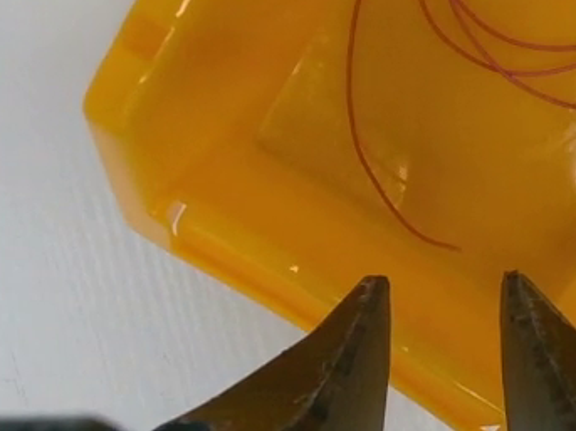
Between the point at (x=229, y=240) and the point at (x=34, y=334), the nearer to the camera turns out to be the point at (x=229, y=240).
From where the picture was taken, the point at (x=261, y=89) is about 18.5 cm away.
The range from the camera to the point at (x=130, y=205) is 16.9 cm.
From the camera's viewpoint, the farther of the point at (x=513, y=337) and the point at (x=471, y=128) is the point at (x=471, y=128).
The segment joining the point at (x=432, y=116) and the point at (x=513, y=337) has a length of 9.3 cm.
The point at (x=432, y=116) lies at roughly 19.3 cm from the camera.
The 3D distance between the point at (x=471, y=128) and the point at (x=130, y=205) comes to 8.8 cm.
